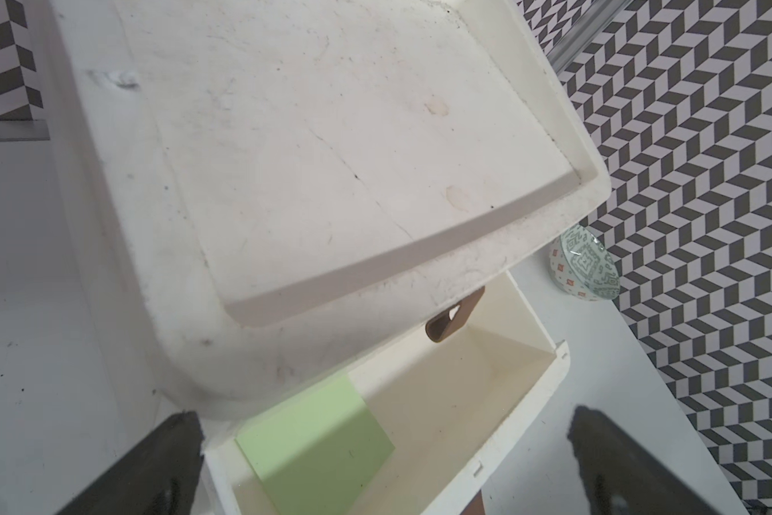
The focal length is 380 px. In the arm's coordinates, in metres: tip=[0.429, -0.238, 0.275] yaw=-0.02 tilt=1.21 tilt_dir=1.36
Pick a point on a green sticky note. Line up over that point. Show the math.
Green sticky note: at (315, 445)
Going straight down, the gripper lands at: (231, 489)
Offset right in the picture: about 0.047 m
Offset up in the picture: about 0.023 m
Picture right, in the arm's axes = (cos(yaw), sin(yaw)) = (cos(-0.02), sin(-0.02)) = (1.000, -0.020)
Picture up, in the arm's axes = (-sin(yaw), cos(yaw)) = (0.020, 1.000)
Move = offset right * picture right + offset up * picture up = 0.047 * (1.000, -0.020) + 0.023 * (0.020, 1.000) = (0.047, 0.022) m
New position = tip + move = (0.429, -0.238) + (0.047, 0.022) = (0.476, -0.216) m
Length of the move = sqrt(0.047^2 + 0.022^2) = 0.052 m
Lined up before the move (within 0.02 m)? 0.052 >= 0.02, so no
